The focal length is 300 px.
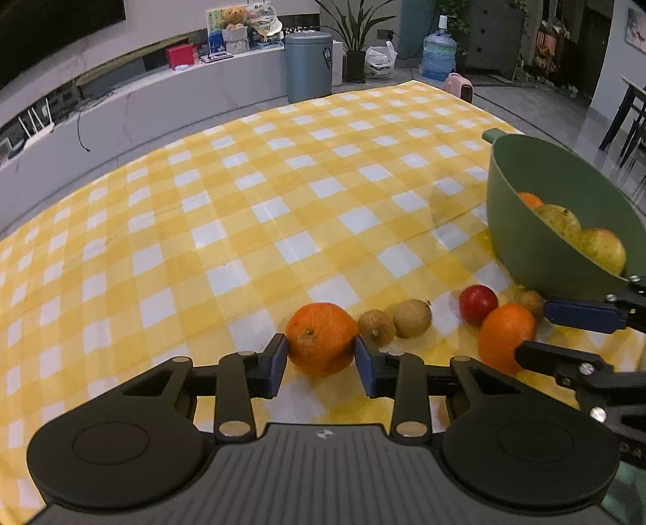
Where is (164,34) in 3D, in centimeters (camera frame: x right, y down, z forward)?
(-87.5, -128.4, 109.0)

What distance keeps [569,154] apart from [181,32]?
72.16 inches

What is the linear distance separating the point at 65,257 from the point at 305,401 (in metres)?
0.303

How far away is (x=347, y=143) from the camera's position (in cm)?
36.4

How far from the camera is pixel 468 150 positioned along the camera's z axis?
14.49 inches

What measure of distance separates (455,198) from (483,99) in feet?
7.127

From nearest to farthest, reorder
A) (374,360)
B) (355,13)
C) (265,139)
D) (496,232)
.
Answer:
(374,360), (496,232), (265,139), (355,13)

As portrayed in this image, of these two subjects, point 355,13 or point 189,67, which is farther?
point 355,13

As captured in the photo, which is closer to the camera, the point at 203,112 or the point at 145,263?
the point at 145,263

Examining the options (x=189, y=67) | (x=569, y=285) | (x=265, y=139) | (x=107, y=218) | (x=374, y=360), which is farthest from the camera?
(x=189, y=67)

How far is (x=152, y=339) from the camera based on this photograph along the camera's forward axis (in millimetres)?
193

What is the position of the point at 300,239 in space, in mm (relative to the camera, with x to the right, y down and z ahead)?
(-21, -25, 256)

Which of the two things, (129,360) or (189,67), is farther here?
(189,67)

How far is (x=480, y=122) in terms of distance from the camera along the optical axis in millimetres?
443

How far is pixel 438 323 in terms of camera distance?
0.671 feet

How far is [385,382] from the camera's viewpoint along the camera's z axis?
0.107m

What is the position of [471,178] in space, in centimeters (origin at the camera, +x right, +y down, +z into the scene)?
(17.8, -10.9, 32.3)

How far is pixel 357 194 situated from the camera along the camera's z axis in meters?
0.295

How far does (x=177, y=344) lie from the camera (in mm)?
192

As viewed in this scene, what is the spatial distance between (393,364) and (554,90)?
16.122 feet

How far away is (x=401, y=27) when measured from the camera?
71.14 inches

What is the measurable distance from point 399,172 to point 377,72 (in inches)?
76.88

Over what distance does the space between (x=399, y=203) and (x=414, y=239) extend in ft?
0.165
